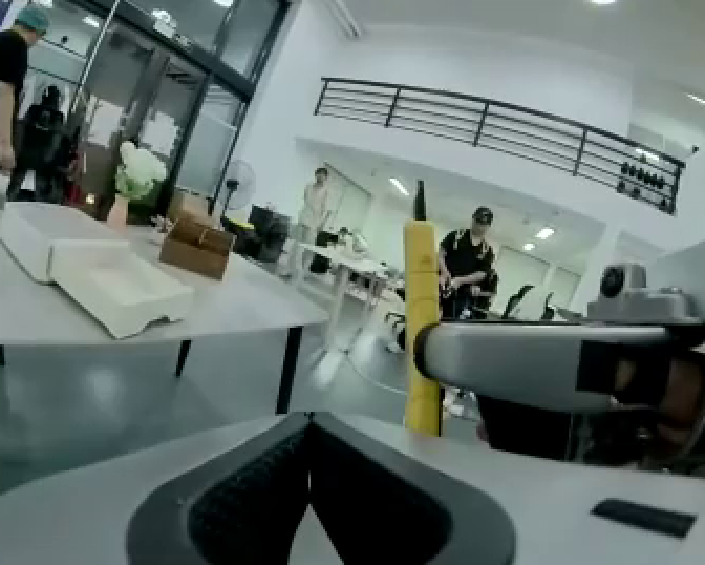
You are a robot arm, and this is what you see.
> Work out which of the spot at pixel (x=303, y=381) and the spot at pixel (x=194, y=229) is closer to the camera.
the spot at pixel (x=194, y=229)
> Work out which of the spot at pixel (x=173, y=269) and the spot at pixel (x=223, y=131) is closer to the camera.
the spot at pixel (x=173, y=269)
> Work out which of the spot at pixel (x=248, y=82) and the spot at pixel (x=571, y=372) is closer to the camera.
the spot at pixel (x=571, y=372)
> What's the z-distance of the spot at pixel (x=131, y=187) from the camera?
about 0.756 metres
